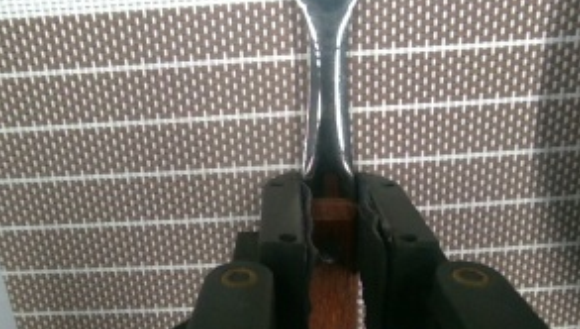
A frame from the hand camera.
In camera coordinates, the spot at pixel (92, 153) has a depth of 0.106 m.
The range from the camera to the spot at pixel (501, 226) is 0.109 m.
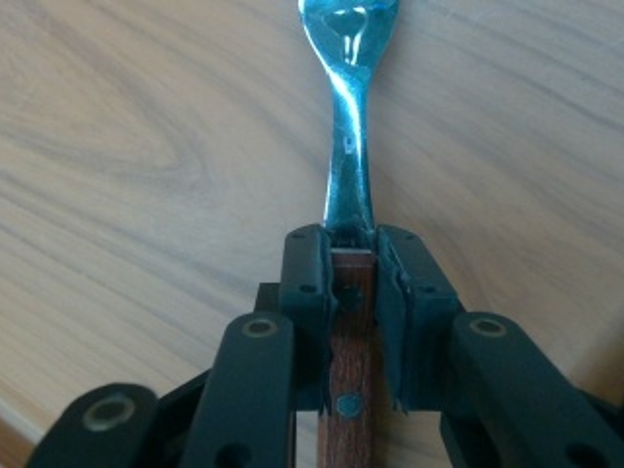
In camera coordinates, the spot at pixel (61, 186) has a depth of 0.137 m.
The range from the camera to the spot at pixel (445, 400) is 0.073 m.
